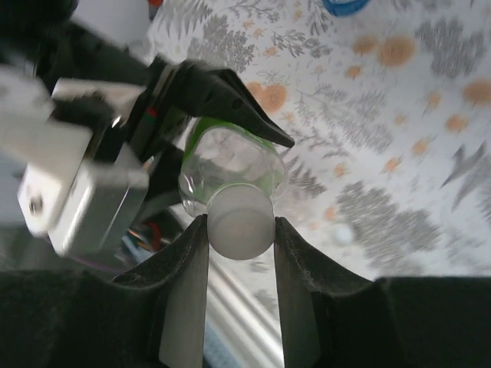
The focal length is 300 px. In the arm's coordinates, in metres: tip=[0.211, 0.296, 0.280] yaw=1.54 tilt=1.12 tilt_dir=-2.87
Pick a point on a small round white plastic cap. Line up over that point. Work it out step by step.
Small round white plastic cap: at (241, 218)
Where the gripper would land: (243, 221)
Gap right in the image ≈ 0.009 m
Gap up in the image ≈ 0.000 m
Image right, in the arm's axes = (cos(yaw), sin(yaw)) = (cos(1.54), sin(1.54)) = (0.031, 1.000)
Image up, in the arm's axes = (-sin(yaw), cos(yaw)) = (-1.000, 0.031)
Move = gap right × image right + gap up × image up = 0.009 × (0.031, 1.000) + 0.000 × (-1.000, 0.031) = (0.000, 0.009) m
Target = tip + move = (0.211, 0.296) + (0.000, 0.009) = (0.211, 0.305) m
Distance to move = √(0.000² + 0.009²) = 0.009 m
Lined up before the move (within 0.02 m)? 0.009 < 0.02, so yes
